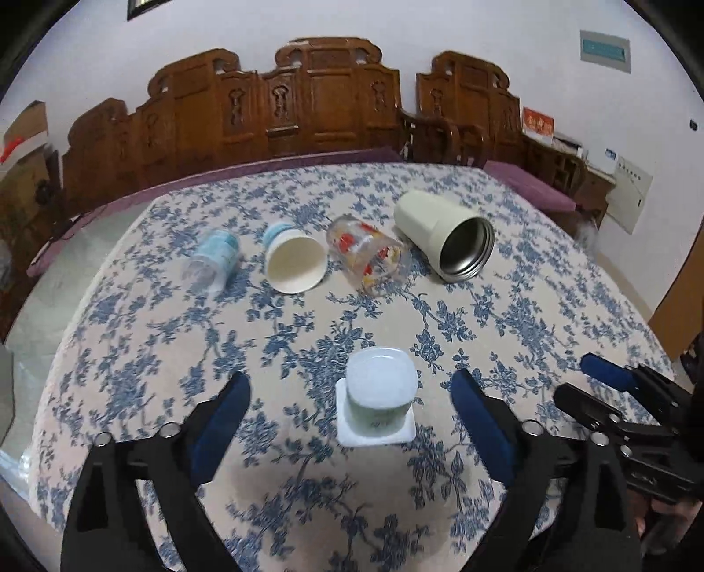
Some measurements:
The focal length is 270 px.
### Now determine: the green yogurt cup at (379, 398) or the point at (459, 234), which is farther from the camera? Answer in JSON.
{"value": "point at (459, 234)"}

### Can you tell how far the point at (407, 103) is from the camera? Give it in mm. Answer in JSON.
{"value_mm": 1150}

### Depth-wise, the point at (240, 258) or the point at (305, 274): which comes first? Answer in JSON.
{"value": "point at (305, 274)"}

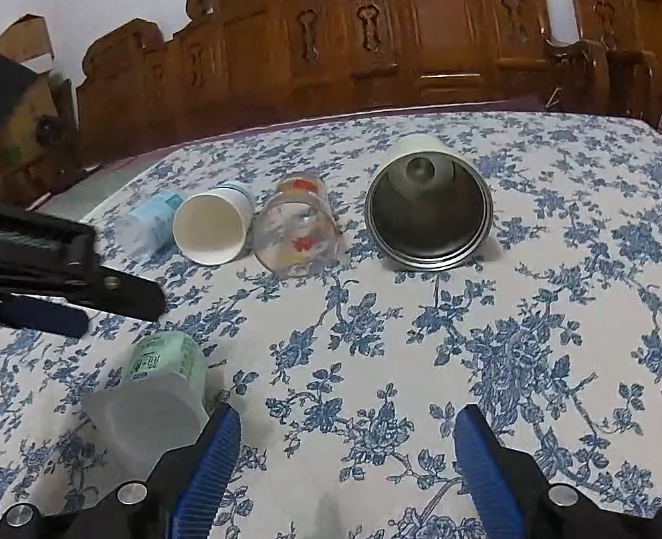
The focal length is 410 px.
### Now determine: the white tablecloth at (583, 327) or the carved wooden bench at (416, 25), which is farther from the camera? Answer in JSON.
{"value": "carved wooden bench"}

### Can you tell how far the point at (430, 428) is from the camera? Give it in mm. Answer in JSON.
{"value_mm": 191}

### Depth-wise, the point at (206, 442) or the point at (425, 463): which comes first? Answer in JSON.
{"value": "point at (206, 442)"}

